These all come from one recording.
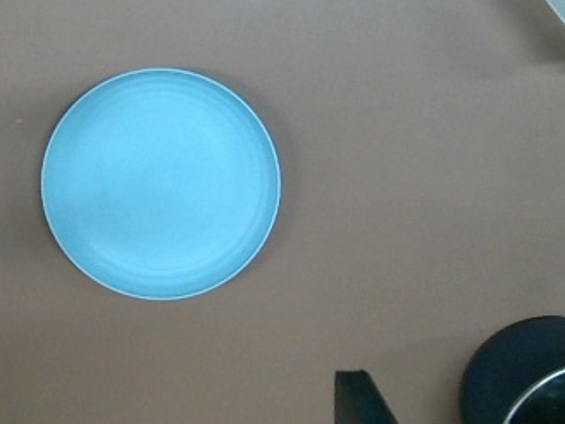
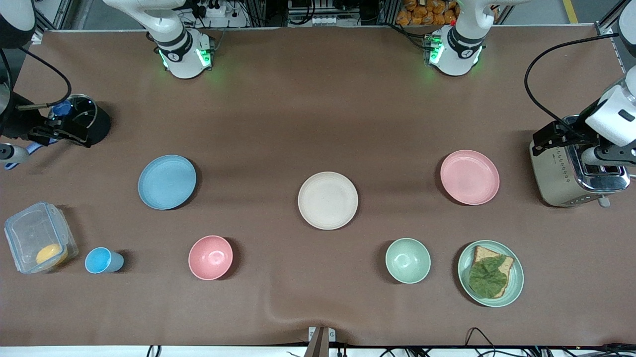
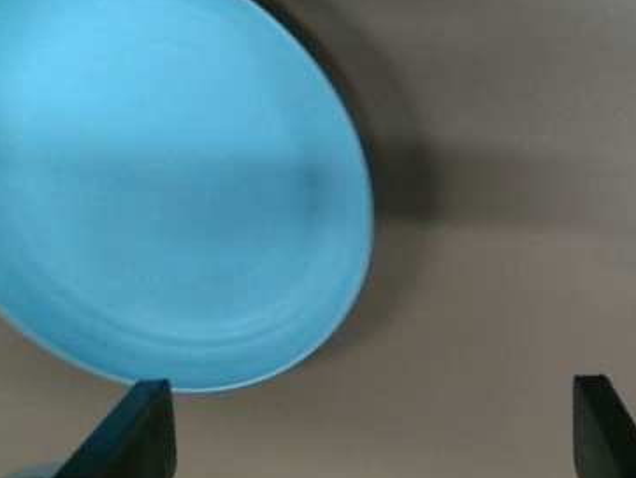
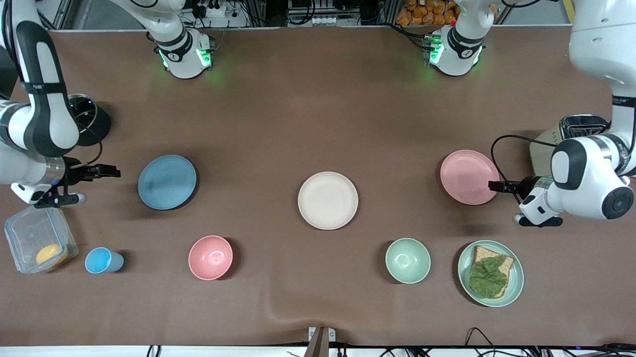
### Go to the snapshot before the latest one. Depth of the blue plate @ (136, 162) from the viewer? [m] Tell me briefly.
Somewhere near 0.303 metres.

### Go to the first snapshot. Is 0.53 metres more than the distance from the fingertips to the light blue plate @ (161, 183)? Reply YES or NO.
YES

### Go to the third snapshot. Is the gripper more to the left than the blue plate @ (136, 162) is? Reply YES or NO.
NO

